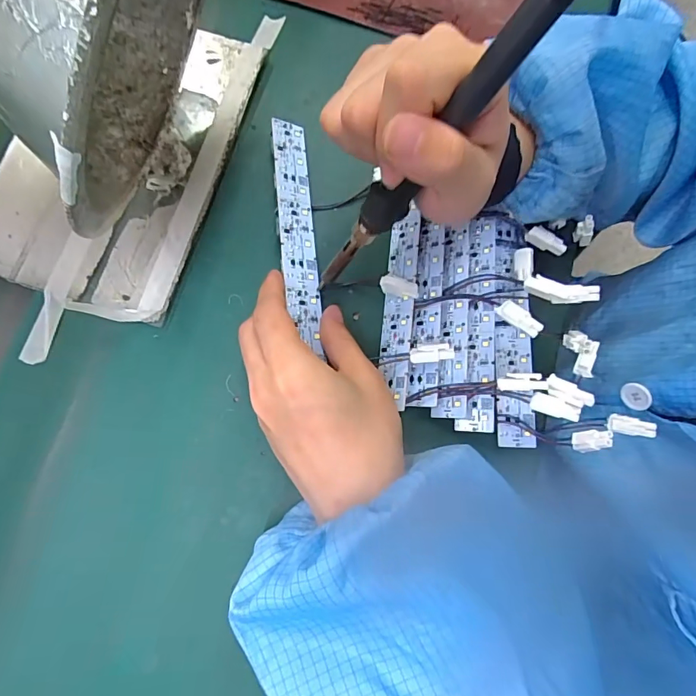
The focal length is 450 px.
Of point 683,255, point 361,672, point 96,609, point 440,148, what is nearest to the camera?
point 440,148

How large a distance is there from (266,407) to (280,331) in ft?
0.130

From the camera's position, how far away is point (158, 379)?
0.291m

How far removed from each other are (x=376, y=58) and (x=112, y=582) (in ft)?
1.055

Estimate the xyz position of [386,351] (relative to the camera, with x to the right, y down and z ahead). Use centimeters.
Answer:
(2.5, 0.3, 29.3)

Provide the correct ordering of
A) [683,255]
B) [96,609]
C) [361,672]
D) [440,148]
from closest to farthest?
[440,148], [361,672], [96,609], [683,255]

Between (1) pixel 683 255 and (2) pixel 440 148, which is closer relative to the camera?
(2) pixel 440 148

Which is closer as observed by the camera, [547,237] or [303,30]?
[547,237]

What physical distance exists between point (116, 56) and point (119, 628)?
1.108 feet

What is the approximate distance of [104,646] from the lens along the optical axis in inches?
10.44

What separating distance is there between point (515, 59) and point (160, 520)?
0.301 m

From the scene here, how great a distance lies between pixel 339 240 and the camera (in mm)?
331

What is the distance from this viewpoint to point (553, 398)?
0.259 meters

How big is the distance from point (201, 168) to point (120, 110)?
0.187 feet

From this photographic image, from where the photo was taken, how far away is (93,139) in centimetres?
26.0

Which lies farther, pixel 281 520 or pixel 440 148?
pixel 281 520

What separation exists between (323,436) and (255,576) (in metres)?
0.079

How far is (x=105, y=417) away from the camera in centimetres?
28.6

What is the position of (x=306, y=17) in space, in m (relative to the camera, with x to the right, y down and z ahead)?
(-0.032, -0.256, 0.351)

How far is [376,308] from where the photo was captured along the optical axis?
0.307 meters

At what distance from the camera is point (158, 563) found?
0.278m

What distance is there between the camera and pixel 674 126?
28.6 cm

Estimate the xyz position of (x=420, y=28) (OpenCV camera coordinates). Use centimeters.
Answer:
(5.8, -25.5, 36.1)
